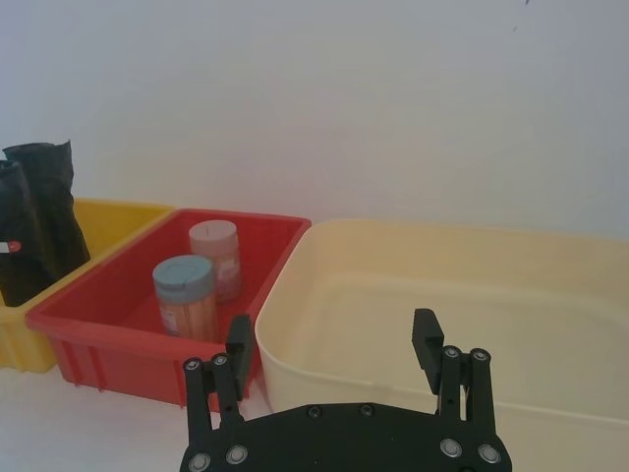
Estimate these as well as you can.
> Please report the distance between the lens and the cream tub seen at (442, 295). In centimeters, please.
That's 43.7 cm.
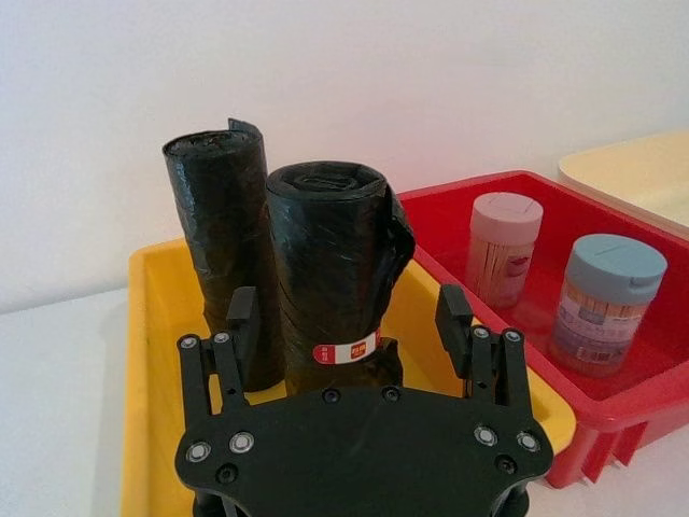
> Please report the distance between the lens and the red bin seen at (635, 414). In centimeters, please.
That's 18.9 cm.
